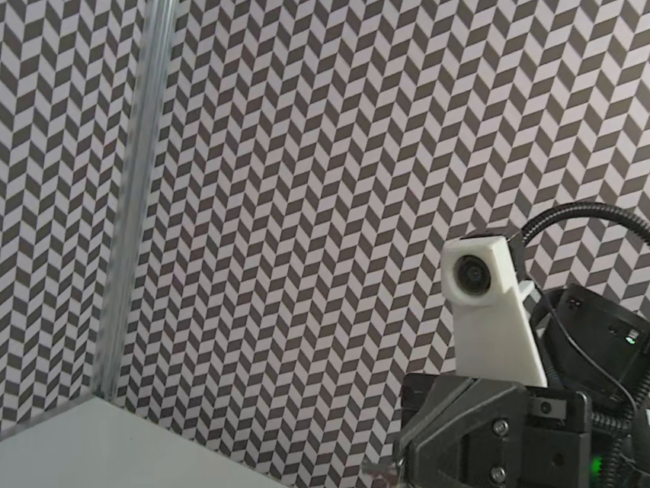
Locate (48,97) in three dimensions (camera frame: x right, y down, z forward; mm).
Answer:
(-353, -170, 712)

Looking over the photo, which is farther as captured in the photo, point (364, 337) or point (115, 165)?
point (115, 165)

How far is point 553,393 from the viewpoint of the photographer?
25.2cm

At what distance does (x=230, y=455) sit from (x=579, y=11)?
831 mm

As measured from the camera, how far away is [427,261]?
2.468 feet

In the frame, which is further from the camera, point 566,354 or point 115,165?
point 115,165

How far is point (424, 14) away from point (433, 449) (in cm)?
62.7

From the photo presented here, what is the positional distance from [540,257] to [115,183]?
2.176 feet

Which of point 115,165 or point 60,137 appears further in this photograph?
point 115,165

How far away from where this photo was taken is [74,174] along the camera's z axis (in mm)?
781

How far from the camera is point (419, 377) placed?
288 mm

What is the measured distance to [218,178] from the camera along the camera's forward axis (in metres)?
0.853

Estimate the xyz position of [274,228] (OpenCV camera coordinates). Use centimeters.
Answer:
(-7.2, -1.6, 82.8)

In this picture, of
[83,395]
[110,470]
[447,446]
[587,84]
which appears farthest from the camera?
[83,395]

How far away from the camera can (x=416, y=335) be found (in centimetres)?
76.5

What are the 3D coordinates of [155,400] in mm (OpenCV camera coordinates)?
(-300, 273, 925)

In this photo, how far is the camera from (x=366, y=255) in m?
0.781

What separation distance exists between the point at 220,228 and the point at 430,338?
14.85 inches

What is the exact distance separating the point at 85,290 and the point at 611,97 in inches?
32.47

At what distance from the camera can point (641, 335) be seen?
29.4 cm

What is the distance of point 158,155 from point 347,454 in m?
0.554

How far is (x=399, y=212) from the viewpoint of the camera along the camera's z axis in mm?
760

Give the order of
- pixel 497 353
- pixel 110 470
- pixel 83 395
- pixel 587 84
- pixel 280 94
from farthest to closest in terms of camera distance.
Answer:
pixel 83 395
pixel 280 94
pixel 110 470
pixel 587 84
pixel 497 353
